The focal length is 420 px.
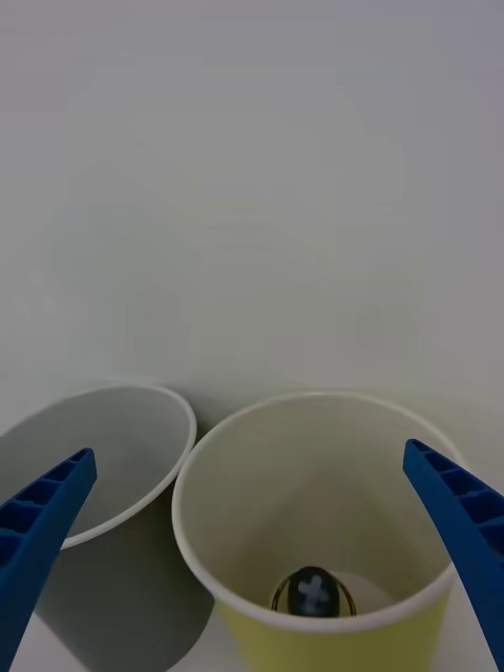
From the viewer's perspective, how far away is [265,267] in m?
0.359

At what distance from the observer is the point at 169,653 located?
1.305ft

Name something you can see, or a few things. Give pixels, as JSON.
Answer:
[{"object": "PET bottle", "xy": [313, 593]}]

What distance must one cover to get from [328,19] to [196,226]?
17.5 centimetres

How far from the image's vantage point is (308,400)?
38.3 centimetres

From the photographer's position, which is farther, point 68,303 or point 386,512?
point 68,303

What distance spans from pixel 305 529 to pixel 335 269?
26.8 cm

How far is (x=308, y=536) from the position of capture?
42.8 centimetres

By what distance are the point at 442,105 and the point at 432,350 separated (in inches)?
7.30

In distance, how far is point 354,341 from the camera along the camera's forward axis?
36.6 centimetres

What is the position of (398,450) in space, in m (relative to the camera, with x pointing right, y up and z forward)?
(0.129, -0.096, 0.351)

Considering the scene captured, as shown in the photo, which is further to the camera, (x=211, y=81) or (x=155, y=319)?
(x=155, y=319)

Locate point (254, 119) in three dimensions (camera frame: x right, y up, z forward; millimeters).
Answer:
(5, 169, 314)

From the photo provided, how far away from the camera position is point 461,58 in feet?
0.878

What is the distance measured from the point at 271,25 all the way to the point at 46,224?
26.0 centimetres

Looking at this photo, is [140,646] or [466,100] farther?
[140,646]

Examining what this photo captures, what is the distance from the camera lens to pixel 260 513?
0.391 meters

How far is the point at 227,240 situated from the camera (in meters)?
0.358
